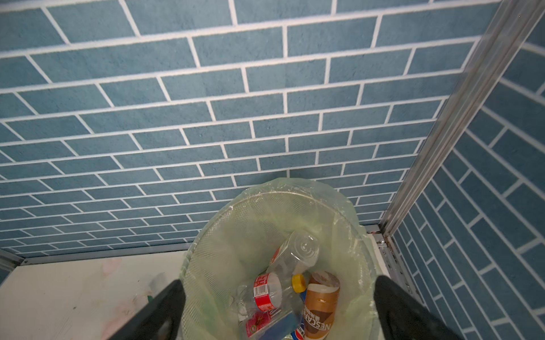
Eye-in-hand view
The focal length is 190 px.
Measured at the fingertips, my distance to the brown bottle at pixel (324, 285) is 11.7 inches.
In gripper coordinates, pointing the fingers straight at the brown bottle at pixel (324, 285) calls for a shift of 3.5 inches right and 9.1 inches down.
